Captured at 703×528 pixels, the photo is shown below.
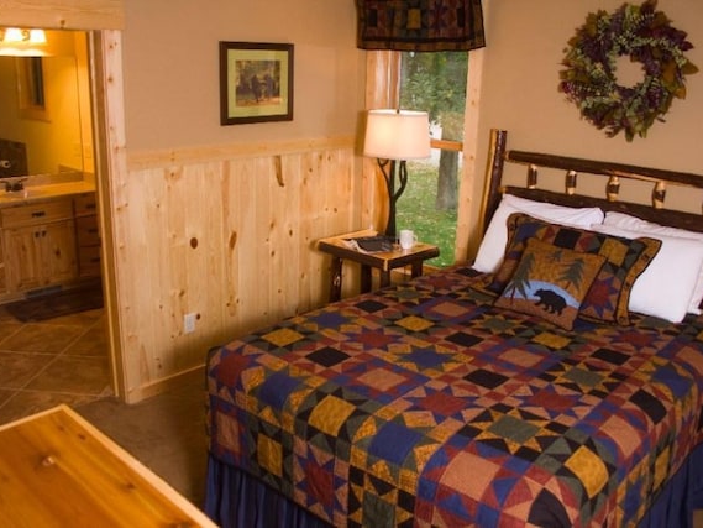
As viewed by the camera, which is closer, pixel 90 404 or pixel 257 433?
pixel 257 433

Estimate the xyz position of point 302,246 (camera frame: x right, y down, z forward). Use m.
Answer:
(-0.31, -0.11, 4.52)

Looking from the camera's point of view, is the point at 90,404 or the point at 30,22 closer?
the point at 30,22

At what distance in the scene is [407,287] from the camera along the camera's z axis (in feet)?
11.5

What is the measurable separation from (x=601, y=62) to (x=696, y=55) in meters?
0.42

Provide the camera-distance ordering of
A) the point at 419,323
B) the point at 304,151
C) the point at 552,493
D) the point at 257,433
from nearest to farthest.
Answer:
the point at 552,493 < the point at 257,433 < the point at 419,323 < the point at 304,151

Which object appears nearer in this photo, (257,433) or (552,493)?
(552,493)

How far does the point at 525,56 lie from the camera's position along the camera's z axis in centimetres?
386

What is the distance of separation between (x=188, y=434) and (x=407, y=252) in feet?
5.15

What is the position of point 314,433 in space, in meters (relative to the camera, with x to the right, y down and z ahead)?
(-0.12, 0.55, 2.33)

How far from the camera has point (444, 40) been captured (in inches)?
162

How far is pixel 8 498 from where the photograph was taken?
1.55m

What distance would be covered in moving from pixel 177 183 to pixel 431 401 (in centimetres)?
200

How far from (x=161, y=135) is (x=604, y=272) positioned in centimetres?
223

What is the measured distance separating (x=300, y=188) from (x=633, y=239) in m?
1.99

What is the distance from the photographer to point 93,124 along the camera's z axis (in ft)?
11.1

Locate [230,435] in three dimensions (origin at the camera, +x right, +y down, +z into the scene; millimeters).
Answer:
(-450, 638, 2642)

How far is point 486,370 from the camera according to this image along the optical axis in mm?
2614

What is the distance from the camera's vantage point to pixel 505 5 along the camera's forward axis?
3.89 metres

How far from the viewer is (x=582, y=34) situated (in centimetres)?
358

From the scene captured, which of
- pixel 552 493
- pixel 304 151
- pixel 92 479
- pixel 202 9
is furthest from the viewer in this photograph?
pixel 304 151

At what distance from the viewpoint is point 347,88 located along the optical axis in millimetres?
4532

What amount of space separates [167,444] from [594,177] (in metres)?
2.53
